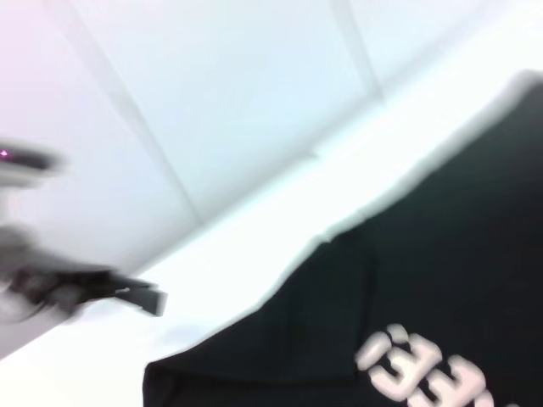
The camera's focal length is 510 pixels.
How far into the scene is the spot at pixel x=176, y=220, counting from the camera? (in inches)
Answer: Its depth is about 32.9 inches.
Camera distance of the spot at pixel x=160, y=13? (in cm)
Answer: Approximately 74.1 centimeters.
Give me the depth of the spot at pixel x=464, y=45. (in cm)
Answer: The camera is 97.1 centimeters from the spot at pixel x=464, y=45.
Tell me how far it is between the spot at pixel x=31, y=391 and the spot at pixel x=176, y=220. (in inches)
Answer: My estimate is 13.0 inches.
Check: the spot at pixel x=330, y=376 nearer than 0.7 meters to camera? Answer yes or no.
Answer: yes
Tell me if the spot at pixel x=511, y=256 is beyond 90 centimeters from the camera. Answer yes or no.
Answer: no
